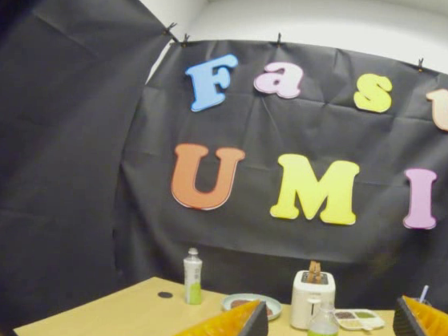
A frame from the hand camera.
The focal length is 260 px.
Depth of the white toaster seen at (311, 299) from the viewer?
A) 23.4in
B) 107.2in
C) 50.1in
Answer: A) 23.4in
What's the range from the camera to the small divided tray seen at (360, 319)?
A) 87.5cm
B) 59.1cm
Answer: B) 59.1cm
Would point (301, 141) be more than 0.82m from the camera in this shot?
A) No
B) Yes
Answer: B) Yes
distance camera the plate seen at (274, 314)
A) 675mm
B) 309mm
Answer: A) 675mm
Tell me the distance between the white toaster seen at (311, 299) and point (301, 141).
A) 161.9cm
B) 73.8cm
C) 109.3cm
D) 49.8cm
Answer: B) 73.8cm
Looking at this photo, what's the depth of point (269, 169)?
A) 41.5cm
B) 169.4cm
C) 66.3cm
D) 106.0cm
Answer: D) 106.0cm
